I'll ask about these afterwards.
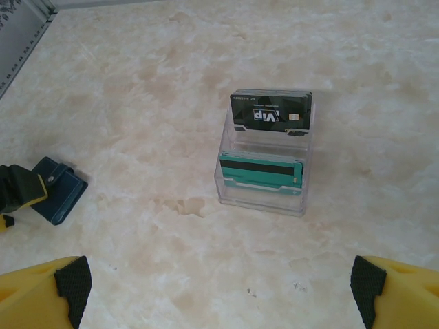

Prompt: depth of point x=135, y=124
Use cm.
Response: about 44.9 centimeters

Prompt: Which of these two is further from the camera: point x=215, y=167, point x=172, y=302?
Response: point x=215, y=167

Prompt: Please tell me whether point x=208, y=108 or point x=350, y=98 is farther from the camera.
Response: point x=208, y=108

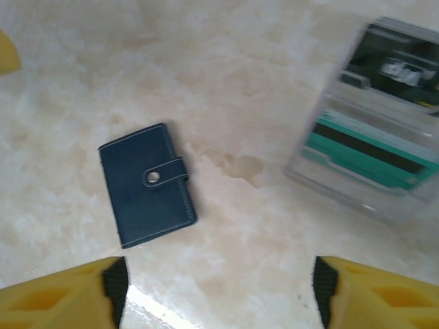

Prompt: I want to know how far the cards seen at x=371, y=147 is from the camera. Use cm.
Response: about 20.3 centimeters

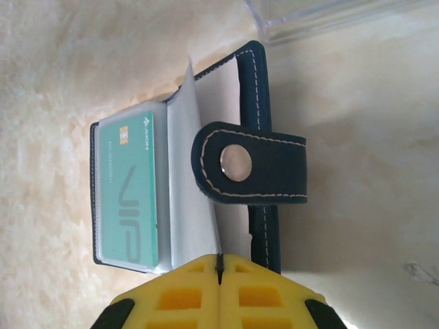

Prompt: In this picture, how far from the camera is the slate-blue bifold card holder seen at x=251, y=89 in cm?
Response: about 10.3 centimeters

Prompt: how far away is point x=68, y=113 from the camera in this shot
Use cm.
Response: about 24.3 centimeters

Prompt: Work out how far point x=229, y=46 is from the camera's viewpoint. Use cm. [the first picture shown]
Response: about 46.7 centimeters

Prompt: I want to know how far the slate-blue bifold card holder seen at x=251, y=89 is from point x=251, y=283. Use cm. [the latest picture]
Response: about 6.8 centimeters

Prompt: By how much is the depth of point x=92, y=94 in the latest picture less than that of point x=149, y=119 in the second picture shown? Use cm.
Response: 6.9 centimeters

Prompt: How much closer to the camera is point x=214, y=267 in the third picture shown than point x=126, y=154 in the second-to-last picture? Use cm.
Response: 18.3 centimeters

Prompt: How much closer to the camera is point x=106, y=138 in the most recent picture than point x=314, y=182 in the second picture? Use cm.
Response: 7.4 centimeters

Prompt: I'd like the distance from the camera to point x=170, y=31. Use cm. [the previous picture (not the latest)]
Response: about 30.8 centimeters

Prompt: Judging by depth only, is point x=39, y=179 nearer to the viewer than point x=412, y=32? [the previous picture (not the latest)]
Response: nope

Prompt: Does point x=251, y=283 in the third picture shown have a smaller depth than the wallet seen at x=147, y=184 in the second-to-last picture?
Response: yep

